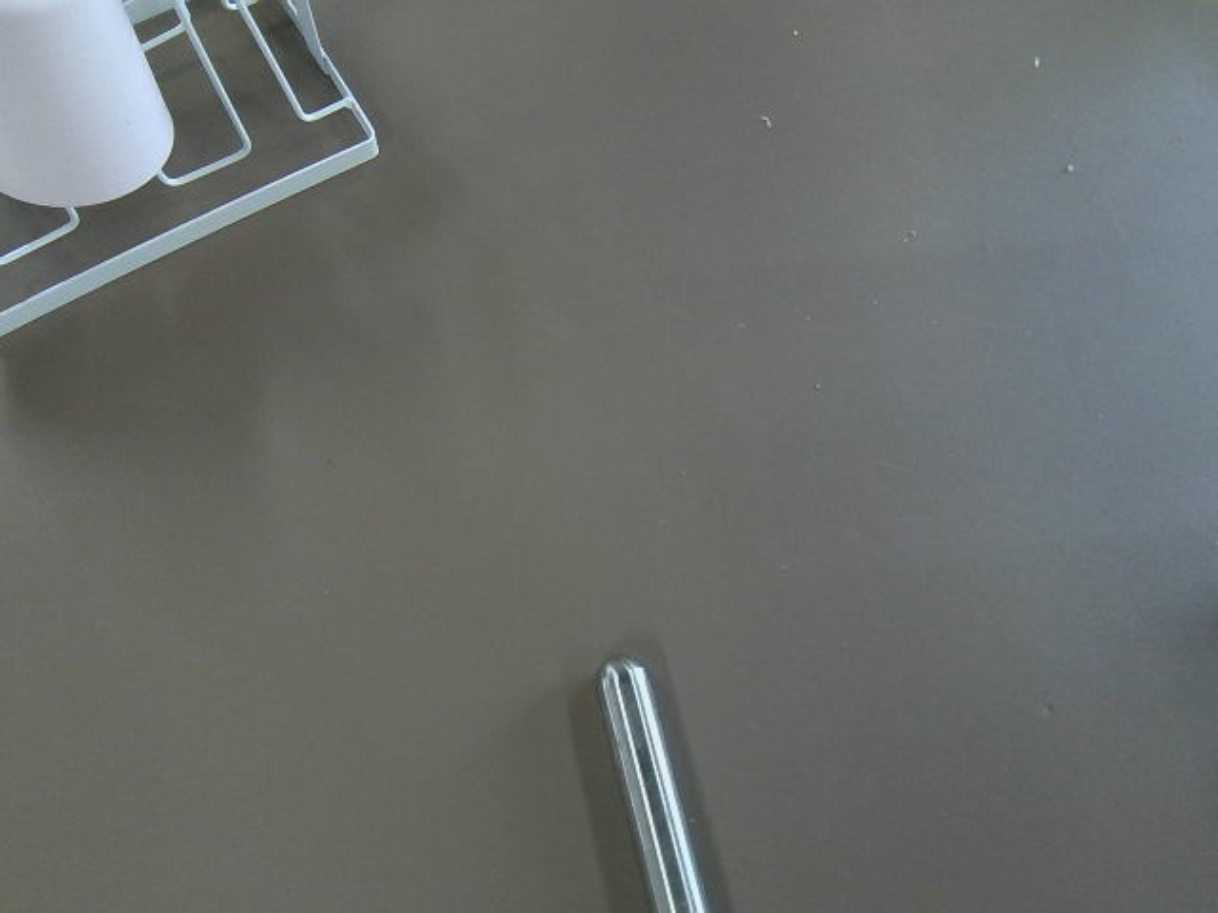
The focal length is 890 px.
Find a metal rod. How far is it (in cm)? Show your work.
Location: (628, 695)
Opposite edges: (624, 794), (674, 782)
Size in pixels = sqrt((674 - 624)^2 + (794 - 782)^2) = 51 px
Actual size: about 2.2 cm
Distance from the camera = focal length * actual size / size in pixels = 890 * 2.2 / 51 = 38.4 cm
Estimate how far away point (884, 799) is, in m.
0.399
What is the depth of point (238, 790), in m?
0.369
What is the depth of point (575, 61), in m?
0.482
